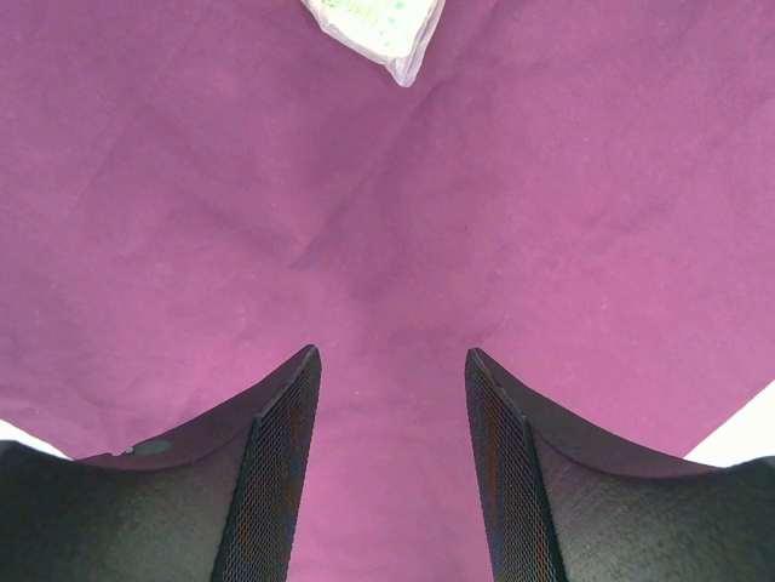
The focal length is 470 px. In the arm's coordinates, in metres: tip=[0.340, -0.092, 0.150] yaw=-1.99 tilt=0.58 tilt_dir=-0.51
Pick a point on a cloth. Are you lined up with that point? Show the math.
Cloth: at (388, 218)
Going straight down, the gripper lands at: (381, 265)
Error right in the picture ≈ 0.003 m
Error up in the picture ≈ 0.027 m
Picture right, in the arm's axes = (cos(yaw), sin(yaw)) = (cos(-1.99), sin(-1.99)) = (-0.407, -0.913)
Picture up, in the arm's axes = (-sin(yaw), cos(yaw)) = (0.913, -0.407)
Move = error right × picture right + error up × picture up = 0.003 × (-0.407, -0.913) + 0.027 × (0.913, -0.407) = (0.023, -0.014) m
New position = tip + move = (0.340, -0.092) + (0.023, -0.014) = (0.363, -0.106) m
Length of the move = √(0.023² + (-0.014)²) = 0.027 m
Lined up (within 0.02 m)? 0.027 ≥ 0.02, so no
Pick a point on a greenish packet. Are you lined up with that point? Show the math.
Greenish packet: at (377, 23)
Going straight down, the gripper lands at: (381, 265)
Error right in the picture ≈ -0.003 m
Error up in the picture ≈ 0.121 m
Picture right, in the arm's axes = (cos(yaw), sin(yaw)) = (cos(-1.99), sin(-1.99)) = (-0.407, -0.913)
Picture up, in the arm's axes = (-sin(yaw), cos(yaw)) = (0.913, -0.407)
Move = error right × picture right + error up × picture up = -0.003 × (-0.407, -0.913) + 0.121 × (0.913, -0.407) = (0.112, -0.047) m
New position = tip + move = (0.340, -0.092) + (0.112, -0.047) = (0.452, -0.139) m
Length of the move = √(0.112² + (-0.047)²) = 0.121 m
Lined up (within 0.02 m)? 0.121 ≥ 0.02, so no
